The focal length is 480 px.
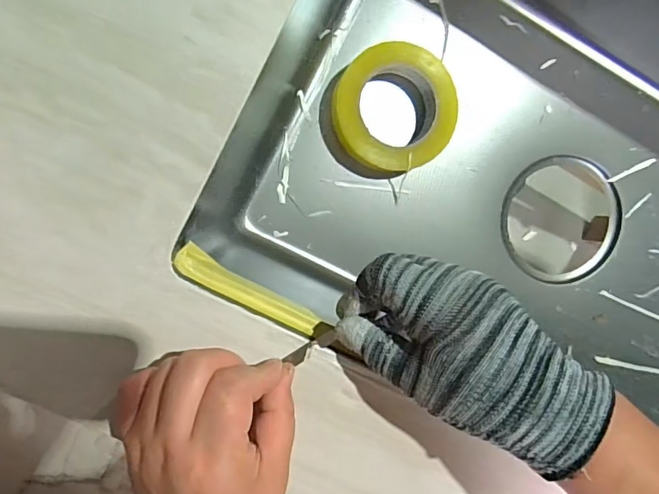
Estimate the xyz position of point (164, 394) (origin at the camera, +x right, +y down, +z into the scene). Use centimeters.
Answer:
(-8.4, 7.5, 24.6)

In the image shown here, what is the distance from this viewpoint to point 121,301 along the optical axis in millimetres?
277

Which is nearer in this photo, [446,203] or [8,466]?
[446,203]

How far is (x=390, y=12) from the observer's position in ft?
1.578

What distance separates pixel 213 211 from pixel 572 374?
32.2cm

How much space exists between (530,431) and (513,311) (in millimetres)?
59

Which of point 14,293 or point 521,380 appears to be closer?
point 521,380

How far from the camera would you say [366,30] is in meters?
0.480

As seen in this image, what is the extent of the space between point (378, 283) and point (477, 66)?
0.336 m

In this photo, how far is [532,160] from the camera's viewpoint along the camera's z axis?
0.518 metres

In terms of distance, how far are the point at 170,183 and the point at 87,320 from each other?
9.2 centimetres

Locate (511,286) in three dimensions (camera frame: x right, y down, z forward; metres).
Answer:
(0.200, 0.044, 0.530)

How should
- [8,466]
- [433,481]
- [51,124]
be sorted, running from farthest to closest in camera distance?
[8,466] → [433,481] → [51,124]

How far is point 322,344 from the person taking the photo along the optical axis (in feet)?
0.972

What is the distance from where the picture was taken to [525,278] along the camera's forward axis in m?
0.529

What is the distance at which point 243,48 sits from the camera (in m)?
0.272

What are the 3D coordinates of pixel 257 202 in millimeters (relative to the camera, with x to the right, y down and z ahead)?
(-71, -44, 476)

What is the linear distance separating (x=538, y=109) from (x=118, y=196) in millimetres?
427

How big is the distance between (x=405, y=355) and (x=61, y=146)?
220 mm

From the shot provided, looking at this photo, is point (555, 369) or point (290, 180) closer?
point (555, 369)

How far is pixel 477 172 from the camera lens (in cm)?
50.3

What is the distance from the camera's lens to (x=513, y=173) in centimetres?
51.5

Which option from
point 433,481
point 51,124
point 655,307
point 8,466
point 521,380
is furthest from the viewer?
point 8,466
